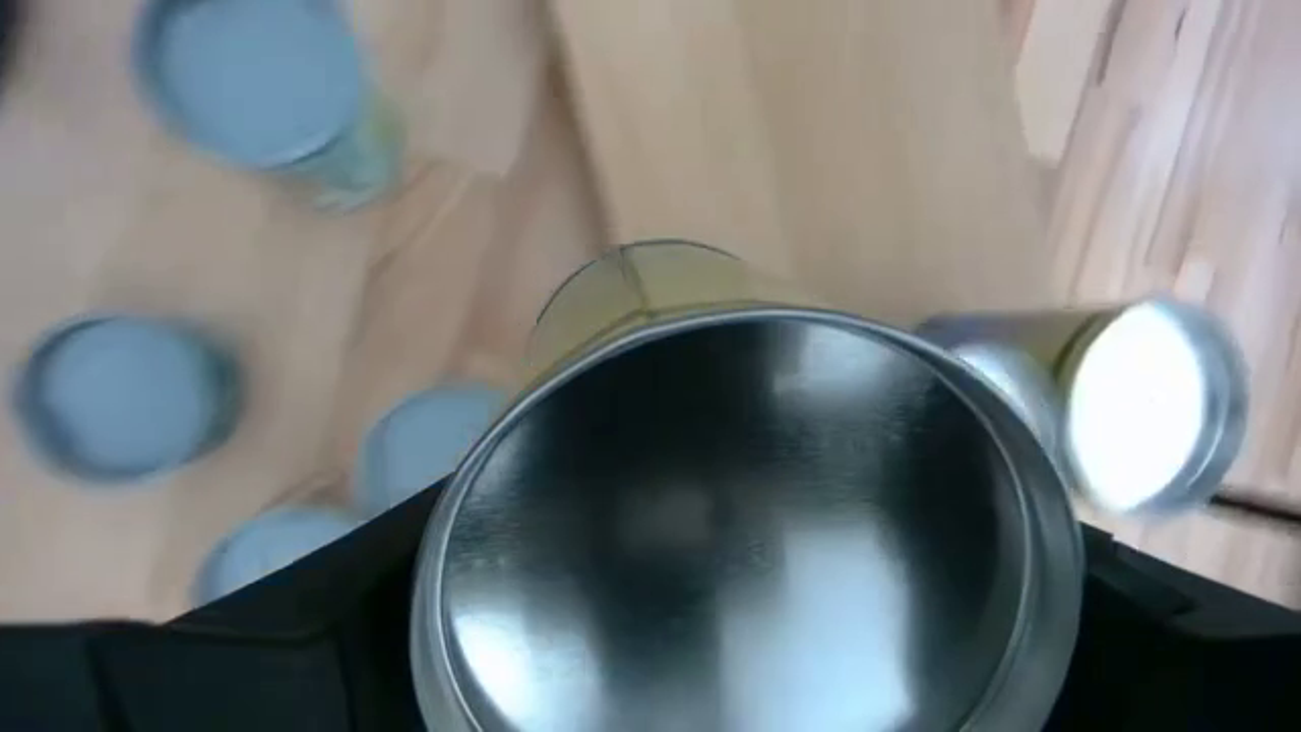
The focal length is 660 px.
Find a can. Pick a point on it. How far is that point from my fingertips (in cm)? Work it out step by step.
Where the fingertips would meet: pixel (711, 483), depth ≈ 10.9 cm
Can: pixel (1141, 358), depth ≈ 19.6 cm
Ahead = object depth − fingertip depth = 19.6 − 10.9 = 8.7 cm
Right of the fingertips ≈ 13.8 cm
Down from the fingertips ≈ -2.2 cm
Straight-line distance = √(ahead² + right² + down²) = √(8.7² + 13.8² + (-2.2)²) = 16.5 cm
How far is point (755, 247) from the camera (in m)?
0.270
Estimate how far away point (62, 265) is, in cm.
26.2
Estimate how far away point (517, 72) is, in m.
0.295
